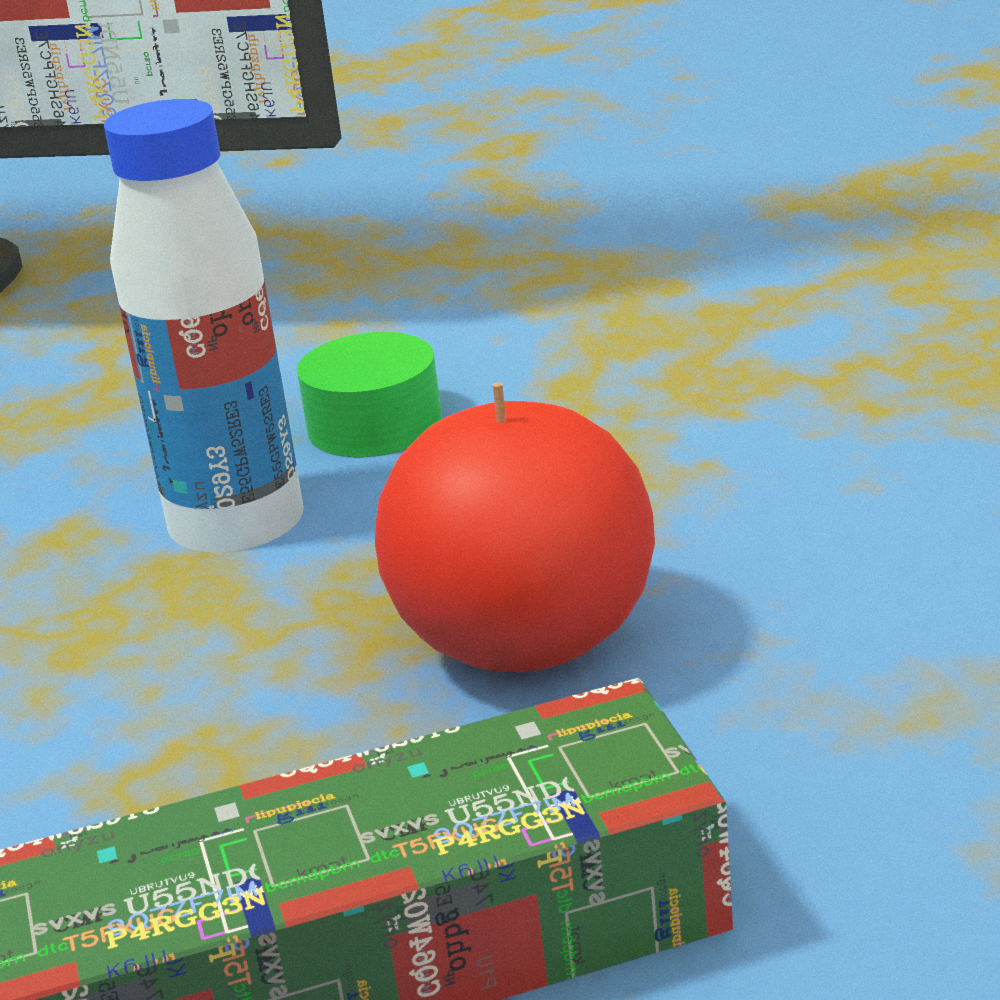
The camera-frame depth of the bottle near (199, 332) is 0.547 meters.
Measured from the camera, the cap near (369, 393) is 0.614 meters away.
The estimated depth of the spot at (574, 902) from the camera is 0.400 meters.
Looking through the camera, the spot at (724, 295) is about 0.708 meters away.
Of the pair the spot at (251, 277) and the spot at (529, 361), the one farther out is the spot at (529, 361).
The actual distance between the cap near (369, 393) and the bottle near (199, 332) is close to 0.081 meters.
